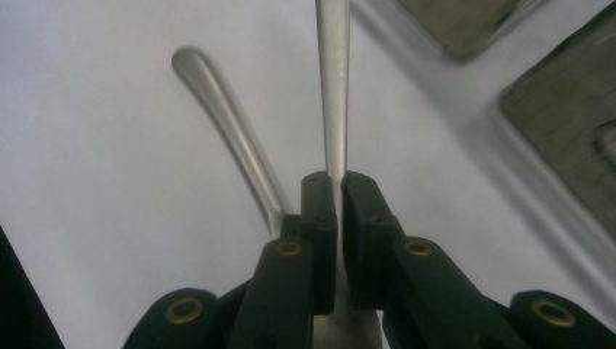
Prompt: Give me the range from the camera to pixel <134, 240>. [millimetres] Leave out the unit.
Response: 164

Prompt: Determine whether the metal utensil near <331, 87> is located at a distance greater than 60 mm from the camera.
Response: yes

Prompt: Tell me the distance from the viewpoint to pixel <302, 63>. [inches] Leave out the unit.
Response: 6.9

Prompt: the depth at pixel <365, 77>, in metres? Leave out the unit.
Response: 0.172

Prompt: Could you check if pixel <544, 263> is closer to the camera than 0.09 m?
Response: no

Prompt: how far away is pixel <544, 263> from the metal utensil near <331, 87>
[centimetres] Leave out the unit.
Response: 13.7

